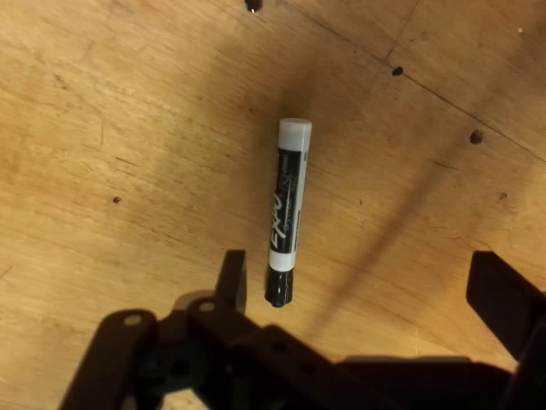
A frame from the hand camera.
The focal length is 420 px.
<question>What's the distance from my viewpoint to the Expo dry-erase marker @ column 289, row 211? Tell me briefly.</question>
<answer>From the lens, the Expo dry-erase marker @ column 289, row 211 is about 23.7 cm away.</answer>
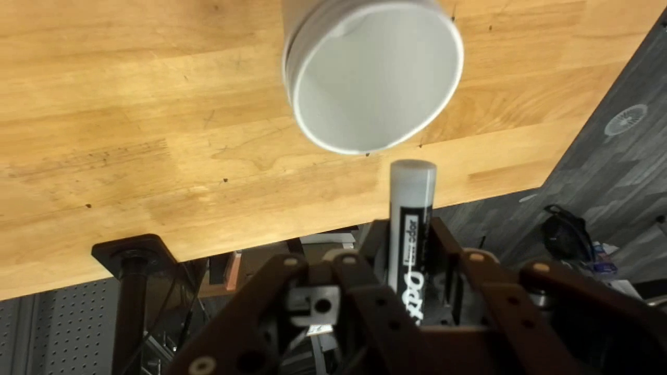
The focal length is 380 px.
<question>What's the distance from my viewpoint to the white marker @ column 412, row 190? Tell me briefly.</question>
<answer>From the lens, the white marker @ column 412, row 190 is about 14.7 cm away.</answer>
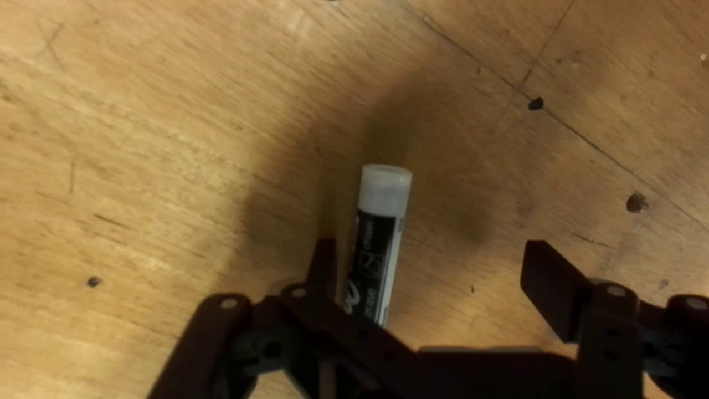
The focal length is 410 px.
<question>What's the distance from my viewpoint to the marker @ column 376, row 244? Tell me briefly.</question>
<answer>From the lens, the marker @ column 376, row 244 is about 14.1 cm away.</answer>
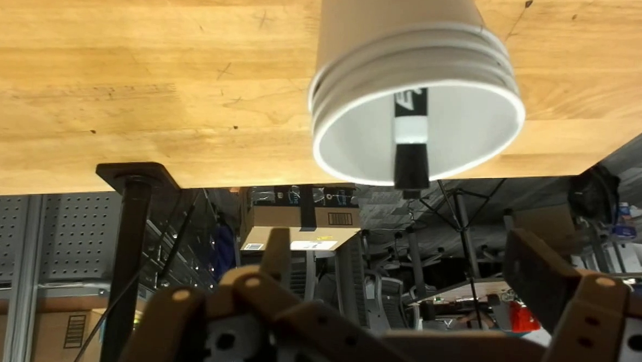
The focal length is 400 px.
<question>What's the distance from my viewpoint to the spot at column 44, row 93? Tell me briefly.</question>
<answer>From the lens, the spot at column 44, row 93 is about 34.7 cm away.</answer>
